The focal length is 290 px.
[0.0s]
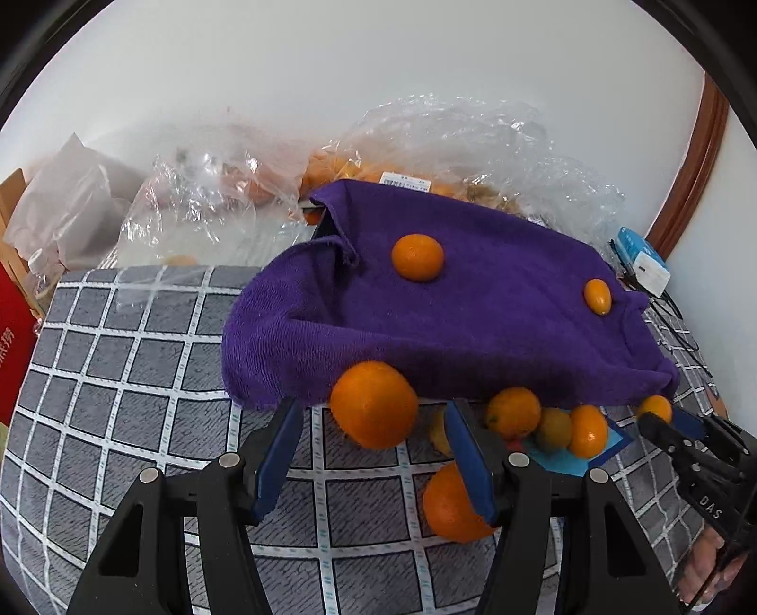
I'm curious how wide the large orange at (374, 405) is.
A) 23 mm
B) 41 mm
B
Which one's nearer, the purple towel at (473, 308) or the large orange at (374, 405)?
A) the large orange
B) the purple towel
A
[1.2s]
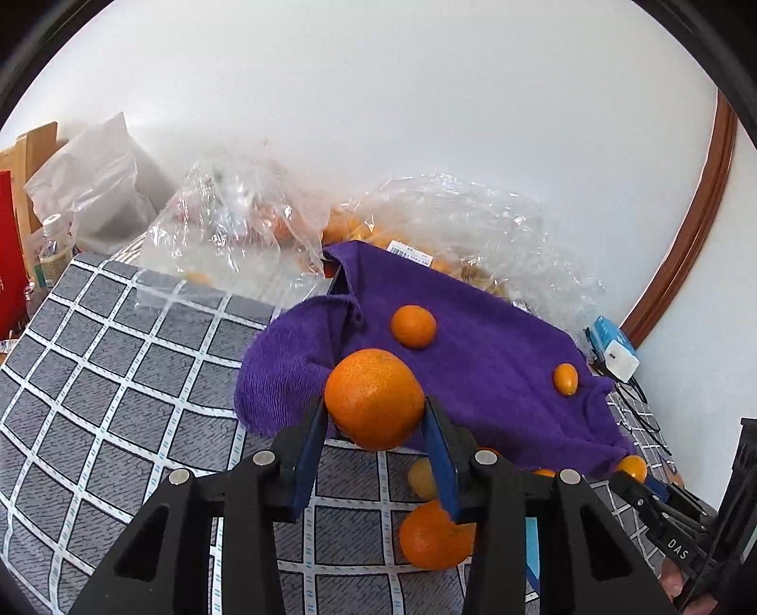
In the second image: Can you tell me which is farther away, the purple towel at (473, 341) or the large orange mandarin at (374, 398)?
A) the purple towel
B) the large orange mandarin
A
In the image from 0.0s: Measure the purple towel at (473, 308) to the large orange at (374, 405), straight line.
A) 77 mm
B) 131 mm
B
